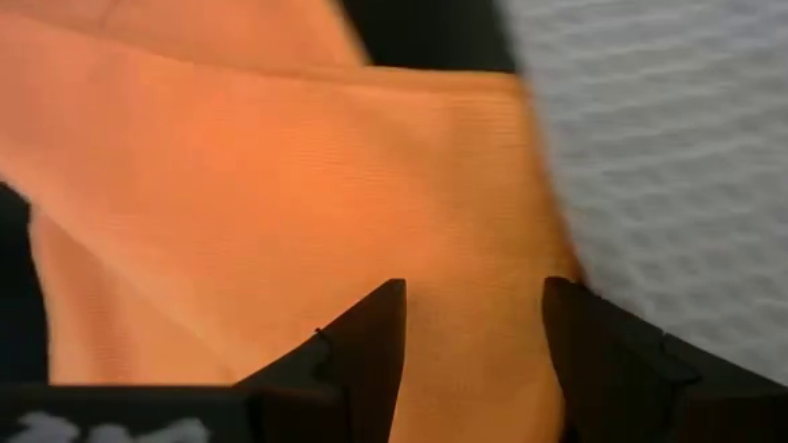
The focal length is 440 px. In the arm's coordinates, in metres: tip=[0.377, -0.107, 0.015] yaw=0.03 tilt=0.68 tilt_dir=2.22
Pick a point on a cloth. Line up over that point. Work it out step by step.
Cloth: pixel (693, 70)
Going straight down, the gripper lands at: (488, 296)
Gap right in the image ≈ 0.054 m
Gap up in the image ≈ 0.051 m
Image right, in the arm's axes = (cos(yaw), sin(yaw)) = (cos(0.03), sin(0.03)) = (1.000, 0.030)
Image up, in the arm's axes = (-sin(yaw), cos(yaw)) = (-0.030, 1.000)
Move = gap right × image right + gap up × image up = 0.054 × (1.000, 0.030) + 0.051 × (-0.030, 1.000) = (0.052, 0.053) m
New position = tip + move = (0.377, -0.107) + (0.052, 0.053) = (0.429, -0.054) m
Length of the move = √(0.052² + 0.053²) = 0.074 m
Lined up before the move (within 0.02 m)? 0.074 ≥ 0.02, so no
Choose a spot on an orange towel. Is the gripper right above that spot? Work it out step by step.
Orange towel: pixel (249, 179)
Going straight down, the gripper lands at: (488, 296)
Gap right in the image ≈ -0.089 m
Gap up in the image ≈ 0.043 m
Image right, in the arm's axes = (cos(yaw), sin(yaw)) = (cos(0.03), sin(0.03)) = (1.000, 0.030)
Image up, in the arm's axes = (-sin(yaw), cos(yaw)) = (-0.030, 1.000)
Move = gap right × image right + gap up × image up = -0.089 × (1.000, 0.030) + 0.043 × (-0.030, 1.000) = (-0.090, 0.040) m
New position = tip + move = (0.377, -0.107) + (-0.090, 0.040) = (0.287, -0.067) m
Length of the move = √((-0.090)² + 0.040²) = 0.098 m
Lined up (within 0.02 m)? 0.098 ≥ 0.02, so no
